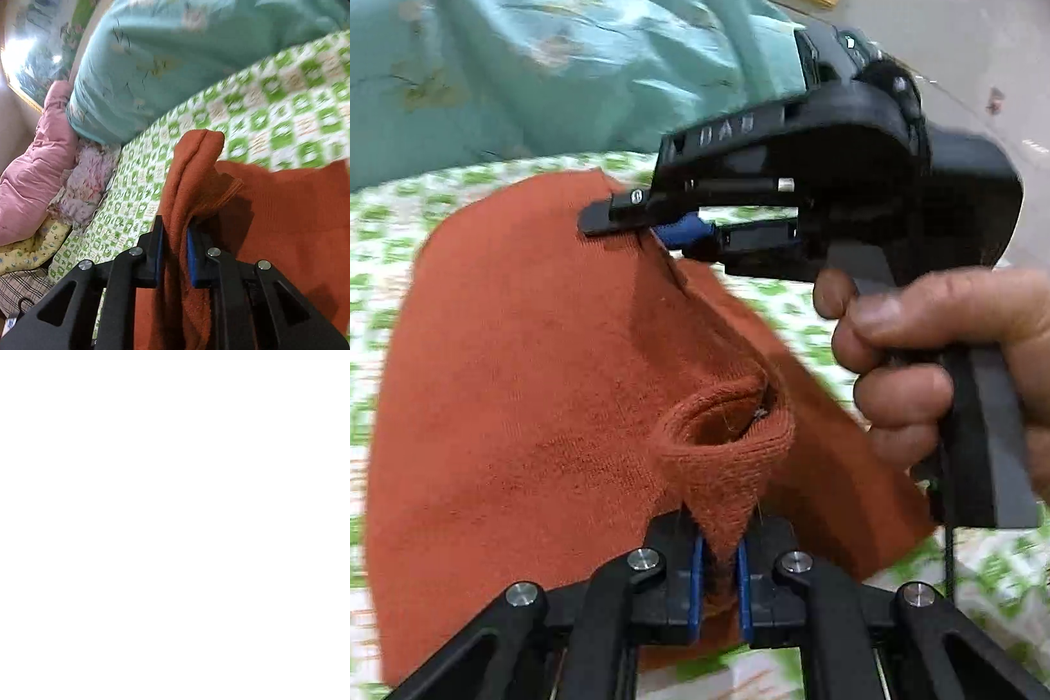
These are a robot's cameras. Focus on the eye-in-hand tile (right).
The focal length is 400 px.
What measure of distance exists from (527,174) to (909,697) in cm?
48.0

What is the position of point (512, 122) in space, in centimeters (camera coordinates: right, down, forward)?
(-21.7, -26.6, 36.6)

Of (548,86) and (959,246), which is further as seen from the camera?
(548,86)

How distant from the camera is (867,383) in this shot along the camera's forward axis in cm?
11.3

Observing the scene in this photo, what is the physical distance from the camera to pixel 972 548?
6.89 inches

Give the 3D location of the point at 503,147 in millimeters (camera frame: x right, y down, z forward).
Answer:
(-230, -240, 382)

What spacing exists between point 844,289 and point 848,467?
12.5 centimetres

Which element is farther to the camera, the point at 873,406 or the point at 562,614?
the point at 873,406

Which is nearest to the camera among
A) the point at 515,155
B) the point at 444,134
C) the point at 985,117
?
the point at 444,134

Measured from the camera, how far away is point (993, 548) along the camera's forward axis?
6.81 inches

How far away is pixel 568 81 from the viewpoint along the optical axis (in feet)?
1.170

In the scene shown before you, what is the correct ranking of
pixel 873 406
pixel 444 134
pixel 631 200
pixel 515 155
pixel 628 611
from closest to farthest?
1. pixel 628 611
2. pixel 873 406
3. pixel 631 200
4. pixel 444 134
5. pixel 515 155

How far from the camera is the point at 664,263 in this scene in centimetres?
17.2

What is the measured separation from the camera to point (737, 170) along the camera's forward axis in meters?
0.123

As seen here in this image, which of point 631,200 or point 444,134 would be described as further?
point 444,134

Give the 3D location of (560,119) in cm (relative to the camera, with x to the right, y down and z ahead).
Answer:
(-16.4, -27.2, 38.8)

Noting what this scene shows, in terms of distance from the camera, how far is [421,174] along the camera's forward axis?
1.115 feet

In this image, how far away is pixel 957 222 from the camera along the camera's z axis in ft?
0.345

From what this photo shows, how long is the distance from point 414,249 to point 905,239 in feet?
1.317

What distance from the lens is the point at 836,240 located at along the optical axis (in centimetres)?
12.9

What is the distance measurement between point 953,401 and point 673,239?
0.473ft

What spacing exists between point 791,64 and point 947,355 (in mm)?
592

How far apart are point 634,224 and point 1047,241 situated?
177.1 centimetres
